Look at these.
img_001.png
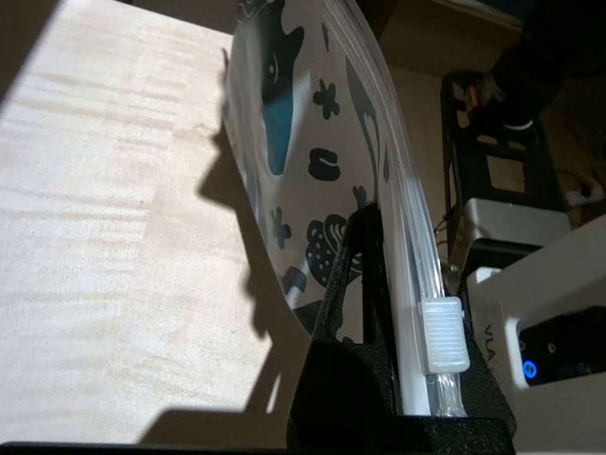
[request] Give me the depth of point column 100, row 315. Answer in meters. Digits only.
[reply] 0.184
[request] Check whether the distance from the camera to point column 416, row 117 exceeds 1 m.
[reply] Yes
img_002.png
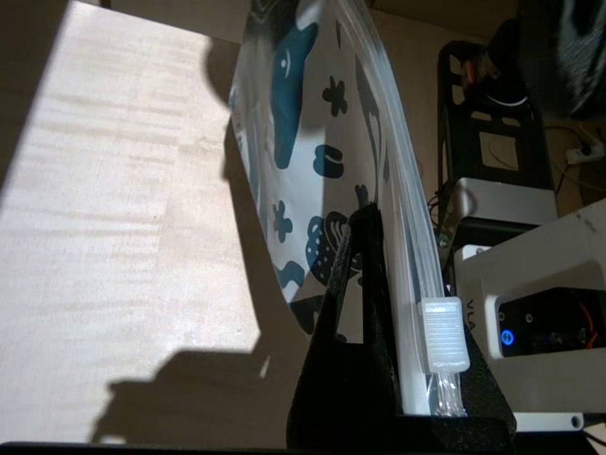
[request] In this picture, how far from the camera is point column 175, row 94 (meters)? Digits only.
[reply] 0.271
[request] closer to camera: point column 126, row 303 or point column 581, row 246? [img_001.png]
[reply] point column 126, row 303
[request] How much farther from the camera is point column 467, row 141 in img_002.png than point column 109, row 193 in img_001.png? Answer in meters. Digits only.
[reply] 0.292
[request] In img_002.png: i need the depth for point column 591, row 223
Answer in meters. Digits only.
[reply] 0.276
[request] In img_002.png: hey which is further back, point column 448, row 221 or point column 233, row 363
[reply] point column 448, row 221
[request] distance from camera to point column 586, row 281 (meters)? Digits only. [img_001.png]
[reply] 0.273
